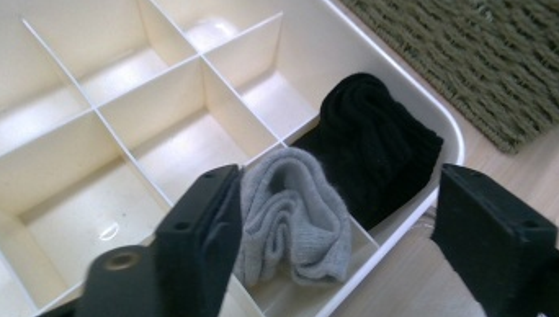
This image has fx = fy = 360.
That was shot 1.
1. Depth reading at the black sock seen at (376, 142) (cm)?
About 15.1 cm
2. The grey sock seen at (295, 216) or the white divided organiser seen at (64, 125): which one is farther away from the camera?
The white divided organiser
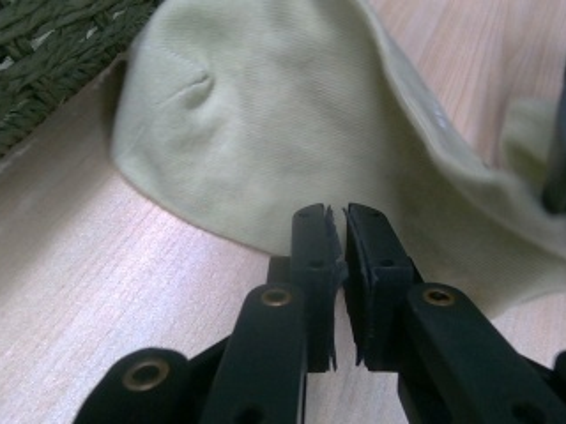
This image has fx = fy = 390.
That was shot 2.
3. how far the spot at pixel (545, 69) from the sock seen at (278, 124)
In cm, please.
About 15.7 cm
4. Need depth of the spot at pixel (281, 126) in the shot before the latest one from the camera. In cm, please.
About 23.0 cm
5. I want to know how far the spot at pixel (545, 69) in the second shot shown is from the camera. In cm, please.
About 18.4 cm
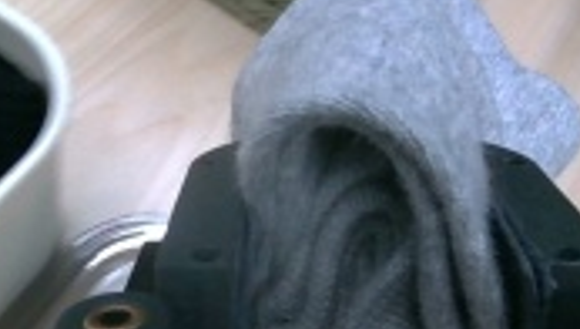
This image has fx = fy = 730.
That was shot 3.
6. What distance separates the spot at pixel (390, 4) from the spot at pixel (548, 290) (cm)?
About 4.0 cm
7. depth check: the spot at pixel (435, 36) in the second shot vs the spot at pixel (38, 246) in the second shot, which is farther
The spot at pixel (435, 36) in the second shot
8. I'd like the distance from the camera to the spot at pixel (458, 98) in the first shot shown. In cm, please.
About 25.5 cm
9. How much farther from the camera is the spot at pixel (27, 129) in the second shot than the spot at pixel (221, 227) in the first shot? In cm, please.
3.0 cm
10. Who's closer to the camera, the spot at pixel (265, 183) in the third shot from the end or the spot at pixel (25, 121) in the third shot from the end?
The spot at pixel (265, 183) in the third shot from the end
